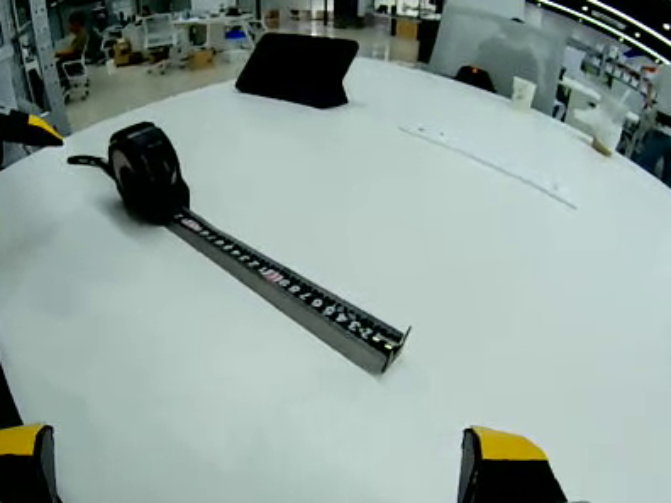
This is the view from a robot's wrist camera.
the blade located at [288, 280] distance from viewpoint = 0.25 m
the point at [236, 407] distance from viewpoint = 0.18 m
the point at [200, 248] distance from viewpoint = 0.28 m
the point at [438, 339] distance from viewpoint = 0.24 m
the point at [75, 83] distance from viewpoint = 3.02 m
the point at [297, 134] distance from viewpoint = 0.47 m
